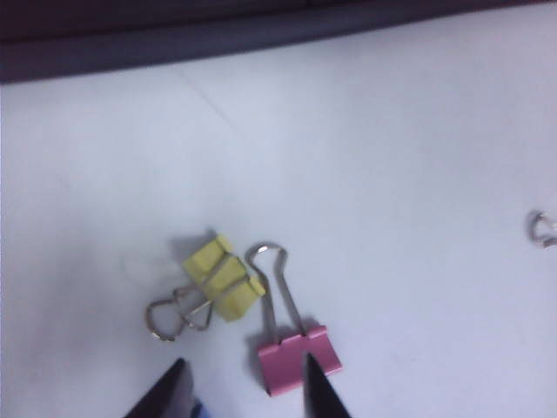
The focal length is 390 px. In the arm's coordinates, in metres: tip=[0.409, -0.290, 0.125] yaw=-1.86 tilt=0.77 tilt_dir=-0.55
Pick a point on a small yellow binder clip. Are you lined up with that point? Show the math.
Small yellow binder clip: pixel (231, 291)
Going straight down, the gripper lands at: (229, 350)
Error right in the picture ≈ -0.001 m
Error up in the picture ≈ 0.018 m
Picture right, in the arm's axes = (cos(yaw), sin(yaw)) = (cos(-1.86), sin(-1.86)) = (-0.285, -0.958)
Picture up, in the arm's axes = (-sin(yaw), cos(yaw)) = (0.958, -0.285)
Move = error right * picture right + error up * picture up = -0.001 * (-0.285, -0.958) + 0.018 * (0.958, -0.285) = (0.018, -0.004) m
Goal = tip + move = (0.409, -0.290) + (0.018, -0.004) = (0.427, -0.294) m
Length of the move = sqrt(0.018^2 + (-0.004)^2) = 0.018 m
Lined up (within 0.02 m)? 0.018 < 0.02, so yes
